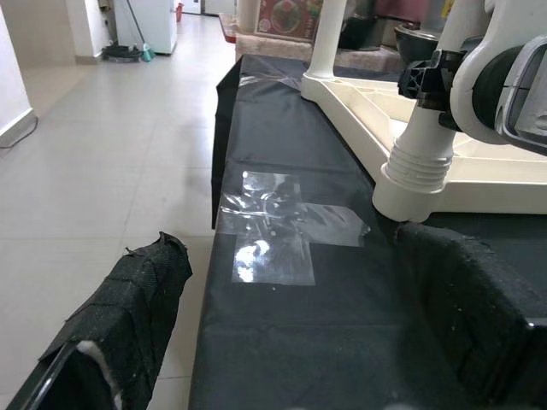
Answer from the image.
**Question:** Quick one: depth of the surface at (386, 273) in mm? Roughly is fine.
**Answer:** approx. 239 millimeters

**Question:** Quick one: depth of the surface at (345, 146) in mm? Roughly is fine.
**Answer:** approx. 415 millimeters

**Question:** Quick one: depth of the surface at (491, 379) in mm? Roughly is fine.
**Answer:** approx. 64 millimeters

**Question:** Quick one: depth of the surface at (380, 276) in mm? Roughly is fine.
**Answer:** approx. 236 millimeters

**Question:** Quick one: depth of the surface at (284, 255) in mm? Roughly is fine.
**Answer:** approx. 241 millimeters

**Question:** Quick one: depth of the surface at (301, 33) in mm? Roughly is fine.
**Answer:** approx. 1042 millimeters

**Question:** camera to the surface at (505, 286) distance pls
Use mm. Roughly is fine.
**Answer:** approx. 65 millimeters

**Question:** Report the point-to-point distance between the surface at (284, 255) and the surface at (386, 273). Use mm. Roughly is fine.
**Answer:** approx. 72 millimeters

